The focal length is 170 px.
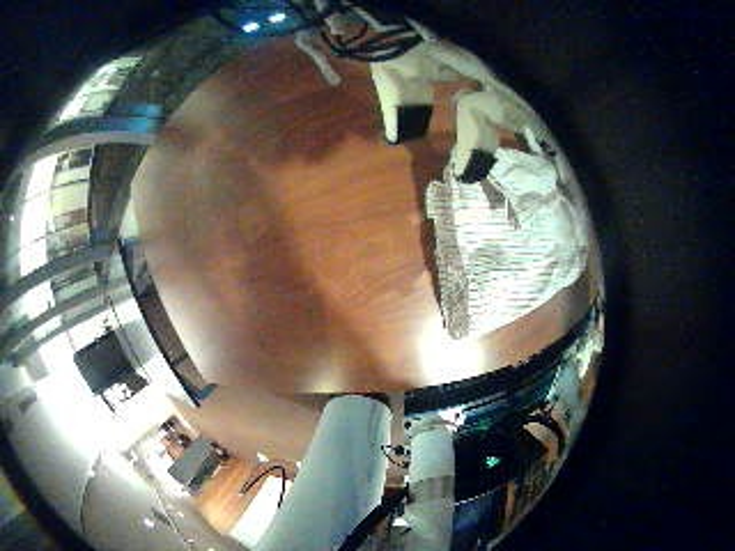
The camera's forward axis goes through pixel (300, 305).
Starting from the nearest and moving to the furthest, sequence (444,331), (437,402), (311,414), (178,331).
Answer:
(444,331), (437,402), (178,331), (311,414)

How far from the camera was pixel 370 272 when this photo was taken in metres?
0.165

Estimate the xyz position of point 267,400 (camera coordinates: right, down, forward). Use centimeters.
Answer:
(-33.7, 102.9, 169.5)

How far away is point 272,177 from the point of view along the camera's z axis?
165 mm

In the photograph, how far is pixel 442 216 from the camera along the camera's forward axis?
4.46 inches

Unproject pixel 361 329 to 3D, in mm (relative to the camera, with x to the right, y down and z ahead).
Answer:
(73, 28, 192)

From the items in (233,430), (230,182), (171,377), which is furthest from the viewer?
(233,430)

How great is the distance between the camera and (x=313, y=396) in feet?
4.533

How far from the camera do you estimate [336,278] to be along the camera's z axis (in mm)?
182

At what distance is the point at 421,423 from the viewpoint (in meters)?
0.250

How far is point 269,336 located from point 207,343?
0.568 feet

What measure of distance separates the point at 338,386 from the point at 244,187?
0.988 ft

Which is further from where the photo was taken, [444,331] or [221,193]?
[221,193]

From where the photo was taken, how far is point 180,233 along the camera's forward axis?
0.828 ft

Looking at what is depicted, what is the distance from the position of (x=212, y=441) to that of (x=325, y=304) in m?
6.329

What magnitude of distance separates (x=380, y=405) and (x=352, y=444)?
35.2cm

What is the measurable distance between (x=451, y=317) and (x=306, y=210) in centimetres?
19.0

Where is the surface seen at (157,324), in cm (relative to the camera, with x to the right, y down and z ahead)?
(-213.9, 29.4, 213.4)

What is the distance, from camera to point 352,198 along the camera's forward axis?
0.145 m

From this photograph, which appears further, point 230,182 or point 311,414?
point 311,414

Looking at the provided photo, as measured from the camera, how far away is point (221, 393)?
211.8 centimetres

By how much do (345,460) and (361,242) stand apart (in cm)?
100.4

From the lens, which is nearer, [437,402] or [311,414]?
[437,402]
